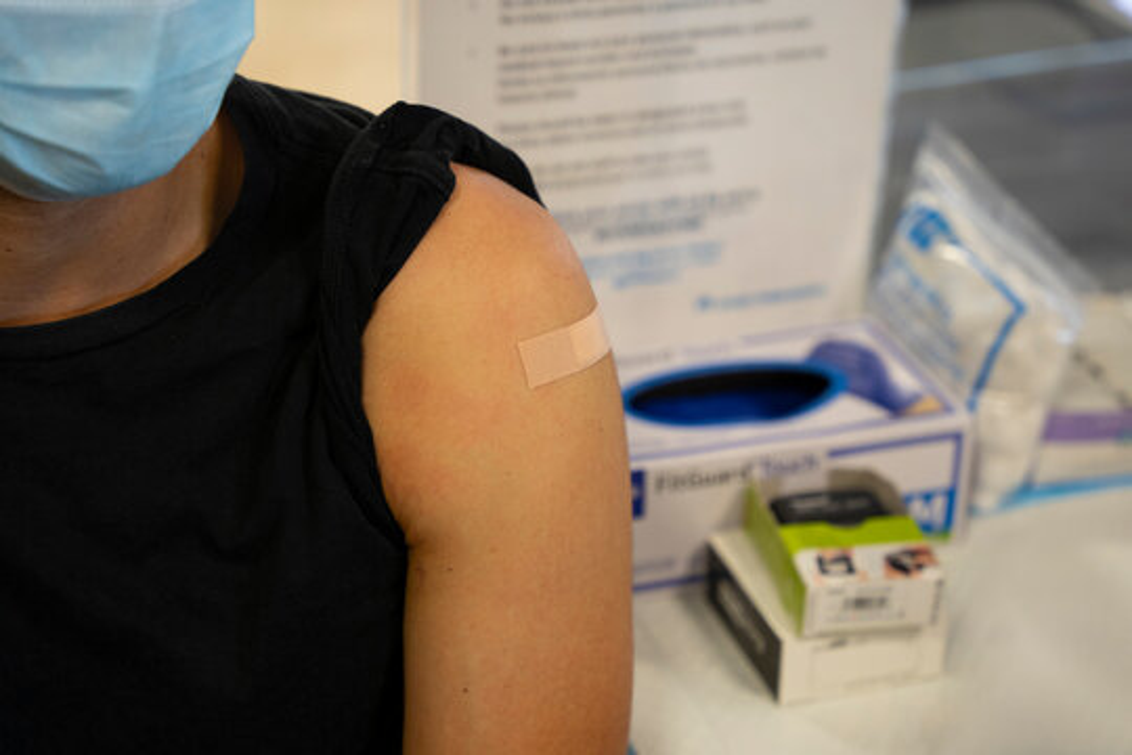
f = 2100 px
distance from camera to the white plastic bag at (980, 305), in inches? 49.4
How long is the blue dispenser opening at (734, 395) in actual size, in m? 0.131
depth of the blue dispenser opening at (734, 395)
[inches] 49.9
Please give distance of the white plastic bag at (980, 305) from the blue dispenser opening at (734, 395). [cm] 15.6
